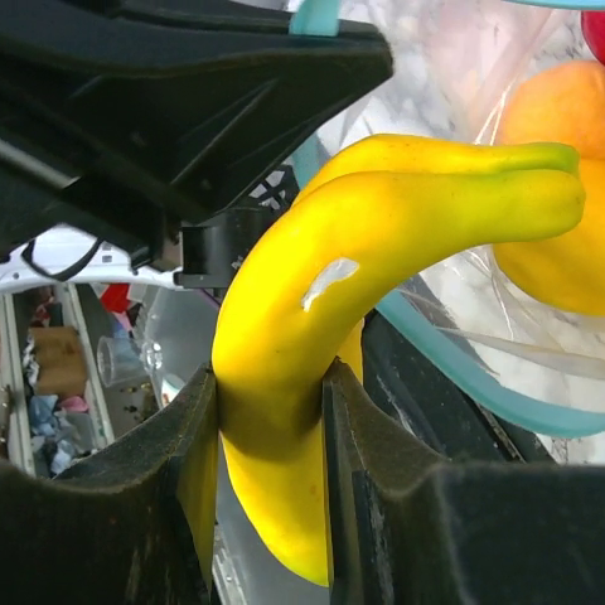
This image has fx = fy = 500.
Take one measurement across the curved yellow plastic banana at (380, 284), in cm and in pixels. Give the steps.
Real size ≈ 10.9 cm
Edges: (236, 493), (477, 146)
Size in the image = sqrt((477 - 236)^2 + (493 - 146)^2) = 422 px
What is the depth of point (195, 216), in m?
0.177
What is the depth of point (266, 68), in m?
0.142
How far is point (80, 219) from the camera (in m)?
0.153
